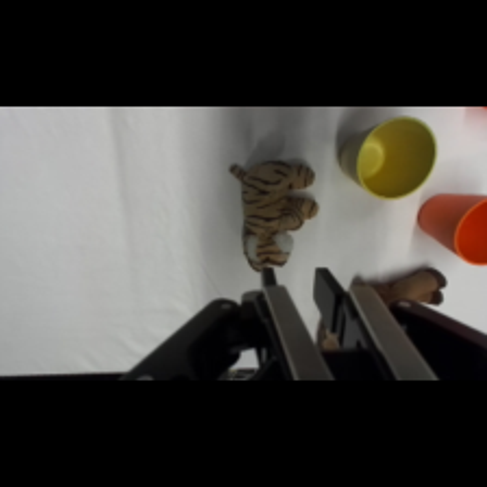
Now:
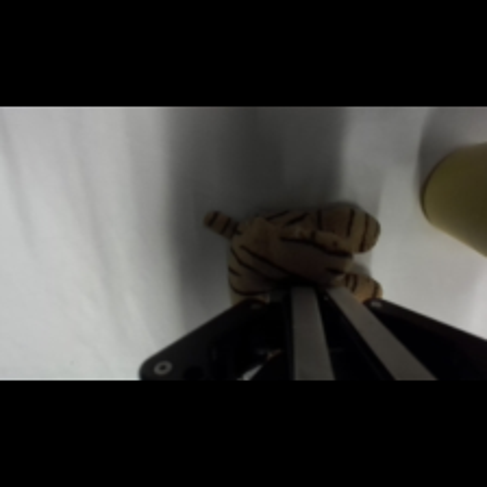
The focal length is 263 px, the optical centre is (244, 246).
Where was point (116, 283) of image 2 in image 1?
[182, 201]
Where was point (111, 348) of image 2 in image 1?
[177, 239]
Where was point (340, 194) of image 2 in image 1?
[296, 156]
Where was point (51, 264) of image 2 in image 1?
[152, 189]
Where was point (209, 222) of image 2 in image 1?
[231, 170]
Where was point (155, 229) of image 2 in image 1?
[204, 172]
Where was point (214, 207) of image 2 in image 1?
[233, 162]
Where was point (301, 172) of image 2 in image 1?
[276, 145]
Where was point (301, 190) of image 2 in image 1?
[276, 153]
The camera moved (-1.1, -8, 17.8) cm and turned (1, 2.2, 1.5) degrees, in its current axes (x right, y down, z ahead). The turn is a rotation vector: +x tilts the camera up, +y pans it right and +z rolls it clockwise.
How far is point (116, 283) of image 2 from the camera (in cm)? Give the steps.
In image 1: (182, 201)
Lens distortion: small
With the camera's turn undone = (182, 201) rotated by (-1, -2.2, -1.5) degrees = (170, 207)
Disparity in y = 207 - 283 = -76 px
Pixels from centre = 207 - 246 = -39 px
Depth = (focal length * move down - pixels from centre * move ahead) / disparity = (263 * (-8) - (-39) * 17.8) / (-76) = (-2104 - (-694.2)) / (-76) = -1409.8 / (-76) = 18.6 cm
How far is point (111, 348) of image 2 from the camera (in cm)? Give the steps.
In image 1: (177, 239)
Lens distortion: small
With the camera's turn undone = (177, 239) rotated by (-1, -2.2, -1.5) degrees = (166, 245)
Disparity in y = 245 - 348 = -103 px
Pixels from centre = 245 - 246 = -1 px
Depth = (focal length * move down - pixels from centre * move ahead) / disparity = (263 * (-8) - (-1) * 17.8) / (-103) = (-2104 - (-17.8)) / (-103) = -2086.2 / (-103) = 20.3 cm
